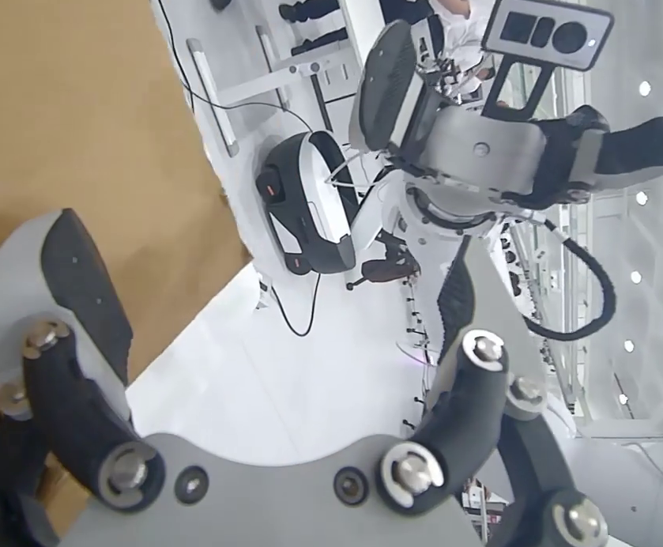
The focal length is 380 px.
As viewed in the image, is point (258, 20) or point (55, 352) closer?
point (55, 352)

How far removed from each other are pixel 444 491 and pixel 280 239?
1891mm

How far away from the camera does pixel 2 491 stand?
6.4cm

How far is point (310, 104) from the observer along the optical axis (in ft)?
7.983

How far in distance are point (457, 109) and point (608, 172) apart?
76mm

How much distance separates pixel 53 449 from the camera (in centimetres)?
6.1

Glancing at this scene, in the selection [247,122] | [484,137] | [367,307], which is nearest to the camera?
[484,137]

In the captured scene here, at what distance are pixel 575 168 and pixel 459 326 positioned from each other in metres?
0.134

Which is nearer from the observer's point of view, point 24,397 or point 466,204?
point 24,397

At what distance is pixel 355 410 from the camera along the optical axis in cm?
283.1

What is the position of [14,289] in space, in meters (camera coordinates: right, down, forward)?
(-0.067, 0.004, 0.071)

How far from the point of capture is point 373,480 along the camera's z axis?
0.208ft

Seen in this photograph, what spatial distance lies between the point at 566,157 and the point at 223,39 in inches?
73.60

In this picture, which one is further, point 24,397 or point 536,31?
point 536,31

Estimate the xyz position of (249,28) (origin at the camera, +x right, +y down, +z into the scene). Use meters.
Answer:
(-0.420, -1.309, 1.810)

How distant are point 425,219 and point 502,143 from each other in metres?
0.095

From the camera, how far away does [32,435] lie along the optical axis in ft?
0.233

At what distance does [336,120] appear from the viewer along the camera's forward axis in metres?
2.720

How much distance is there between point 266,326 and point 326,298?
0.728 m

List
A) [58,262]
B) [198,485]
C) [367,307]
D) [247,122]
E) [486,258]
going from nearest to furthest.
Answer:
[198,485] → [58,262] → [486,258] → [247,122] → [367,307]

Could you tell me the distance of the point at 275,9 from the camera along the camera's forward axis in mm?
2085

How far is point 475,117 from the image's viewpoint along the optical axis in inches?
8.22

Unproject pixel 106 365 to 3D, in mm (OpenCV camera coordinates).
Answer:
(-50, 21, 80)
